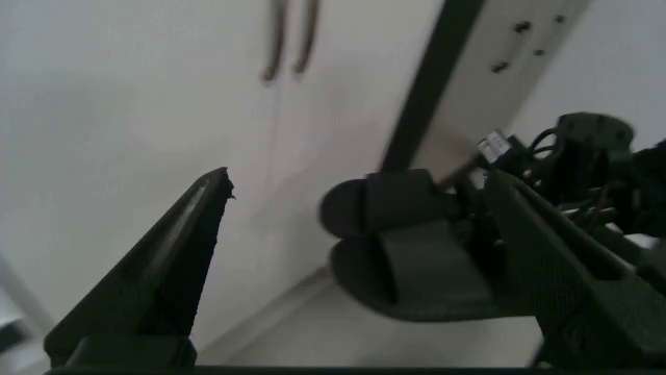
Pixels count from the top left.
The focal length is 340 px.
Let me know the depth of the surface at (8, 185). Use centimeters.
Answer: About 17.3 cm.
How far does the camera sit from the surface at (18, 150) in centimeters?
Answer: About 17.0 cm.
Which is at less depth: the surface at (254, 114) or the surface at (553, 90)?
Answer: The surface at (254, 114).
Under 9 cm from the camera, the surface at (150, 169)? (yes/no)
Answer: No.
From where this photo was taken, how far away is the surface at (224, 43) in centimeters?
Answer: About 23.2 cm.
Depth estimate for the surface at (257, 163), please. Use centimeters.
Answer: About 30.6 cm.
